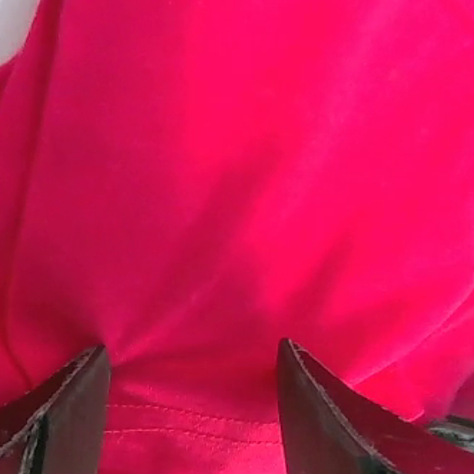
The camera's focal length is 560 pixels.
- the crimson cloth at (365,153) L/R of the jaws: right
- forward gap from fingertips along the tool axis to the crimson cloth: 4.8 centimetres
